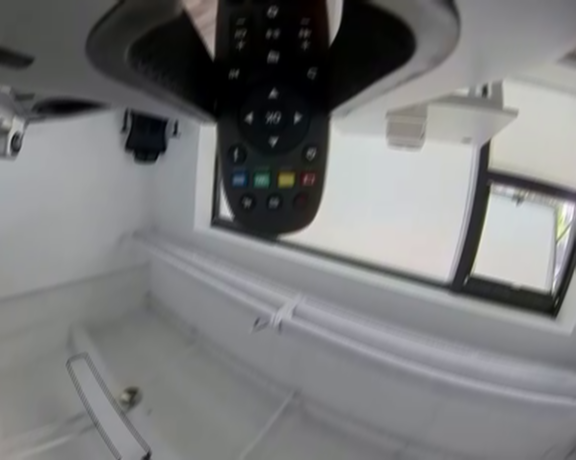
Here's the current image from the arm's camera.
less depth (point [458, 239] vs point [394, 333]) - point [394, 333]
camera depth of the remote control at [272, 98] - 0.08 metres
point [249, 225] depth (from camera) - 0.09 metres
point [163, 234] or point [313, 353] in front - point [313, 353]
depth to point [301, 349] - 1.77 metres
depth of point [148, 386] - 1.83 metres
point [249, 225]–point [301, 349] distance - 1.97 metres
